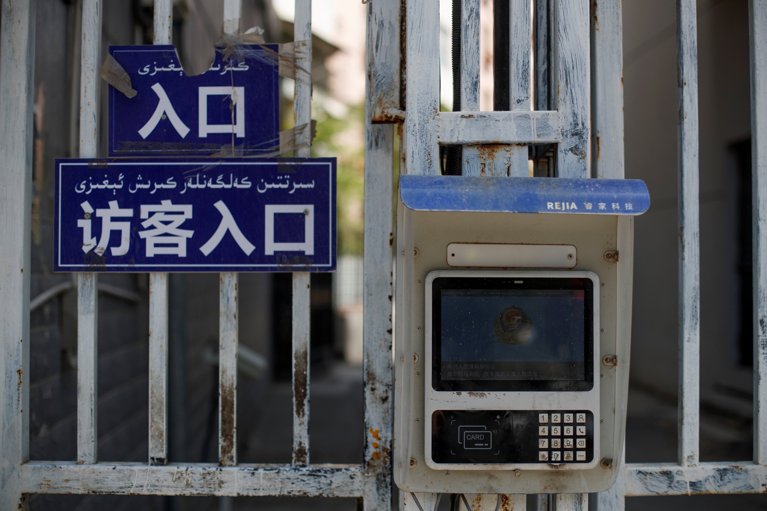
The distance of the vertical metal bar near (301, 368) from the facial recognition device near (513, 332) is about 10 inches.
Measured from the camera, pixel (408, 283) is 26 inches away.
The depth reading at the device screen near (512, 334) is 26 inches.
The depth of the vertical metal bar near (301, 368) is 30 inches.
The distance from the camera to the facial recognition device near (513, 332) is 26 inches.
